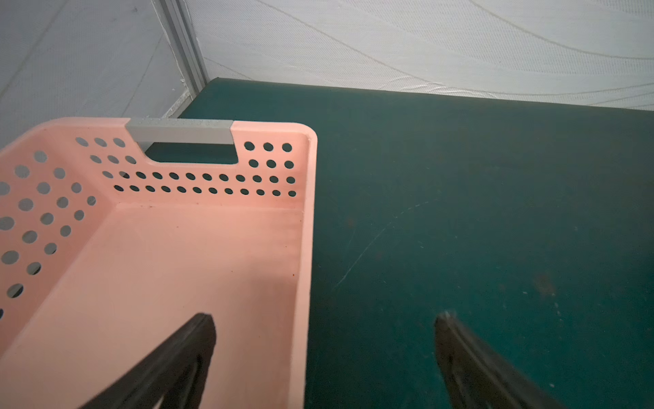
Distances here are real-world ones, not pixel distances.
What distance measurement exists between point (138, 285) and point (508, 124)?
44.9 centimetres

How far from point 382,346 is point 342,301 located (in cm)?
3.7

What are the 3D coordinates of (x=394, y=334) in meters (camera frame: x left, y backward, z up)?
(-0.049, -0.157, -0.088)

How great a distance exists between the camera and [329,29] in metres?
0.339

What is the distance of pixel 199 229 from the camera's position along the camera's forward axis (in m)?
0.203

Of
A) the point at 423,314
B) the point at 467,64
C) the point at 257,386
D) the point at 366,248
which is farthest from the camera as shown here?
the point at 467,64

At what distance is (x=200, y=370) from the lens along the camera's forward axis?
0.087 meters

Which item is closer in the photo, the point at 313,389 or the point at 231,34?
the point at 313,389

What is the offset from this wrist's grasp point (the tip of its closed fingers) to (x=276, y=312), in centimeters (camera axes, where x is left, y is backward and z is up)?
(3.3, -6.7, -2.6)

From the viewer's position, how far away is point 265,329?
156 mm

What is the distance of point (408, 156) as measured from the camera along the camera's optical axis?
0.895 feet

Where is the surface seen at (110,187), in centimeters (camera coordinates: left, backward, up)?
(19.0, -20.4, 0.8)

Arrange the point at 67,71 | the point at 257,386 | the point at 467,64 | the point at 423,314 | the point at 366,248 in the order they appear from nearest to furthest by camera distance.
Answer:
the point at 257,386, the point at 423,314, the point at 366,248, the point at 67,71, the point at 467,64

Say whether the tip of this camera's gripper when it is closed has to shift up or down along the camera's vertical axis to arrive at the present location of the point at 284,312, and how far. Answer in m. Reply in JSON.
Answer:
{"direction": "down", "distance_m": 0.026}

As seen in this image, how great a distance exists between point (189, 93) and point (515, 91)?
546mm

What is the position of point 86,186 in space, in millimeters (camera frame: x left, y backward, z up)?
(198, -191, 8)

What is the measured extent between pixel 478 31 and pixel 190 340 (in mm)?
449

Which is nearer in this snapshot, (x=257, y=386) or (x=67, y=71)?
(x=257, y=386)

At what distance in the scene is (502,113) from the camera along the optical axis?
0.332m

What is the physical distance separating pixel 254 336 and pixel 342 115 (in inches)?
10.73

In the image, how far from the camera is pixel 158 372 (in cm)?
6.6

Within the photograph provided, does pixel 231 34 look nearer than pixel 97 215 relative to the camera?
No

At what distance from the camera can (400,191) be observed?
238 millimetres

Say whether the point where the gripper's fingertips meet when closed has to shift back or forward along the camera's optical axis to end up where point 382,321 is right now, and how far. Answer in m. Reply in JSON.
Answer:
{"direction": "forward", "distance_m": 0.066}

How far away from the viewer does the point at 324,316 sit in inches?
6.43

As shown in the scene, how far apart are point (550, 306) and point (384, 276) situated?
0.395ft

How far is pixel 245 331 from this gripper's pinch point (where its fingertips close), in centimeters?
8.7
